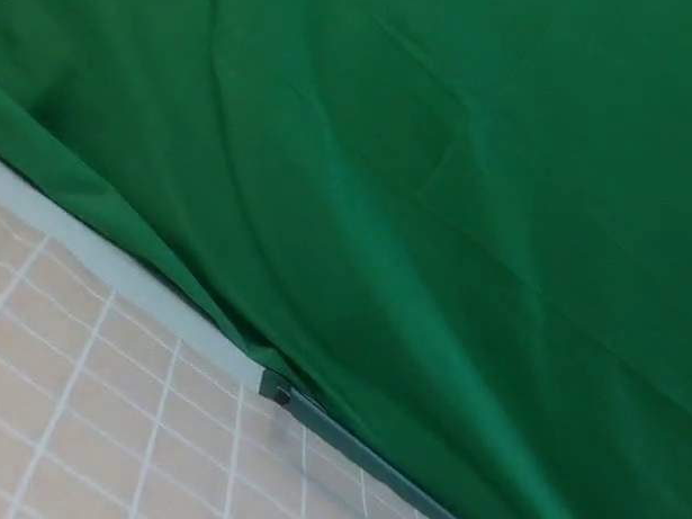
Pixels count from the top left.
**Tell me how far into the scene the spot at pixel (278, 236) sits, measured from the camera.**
I'd say 65.4 centimetres.

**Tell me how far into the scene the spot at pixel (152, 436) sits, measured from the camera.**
I'd say 49.8 centimetres.

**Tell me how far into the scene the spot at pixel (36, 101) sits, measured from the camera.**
I'd say 63.1 centimetres.

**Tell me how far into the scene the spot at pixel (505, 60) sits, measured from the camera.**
I'd say 63.0 centimetres.

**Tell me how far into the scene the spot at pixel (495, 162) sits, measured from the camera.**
I'd say 65.0 centimetres.

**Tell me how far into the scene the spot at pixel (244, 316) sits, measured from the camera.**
I'd say 66.7 centimetres.

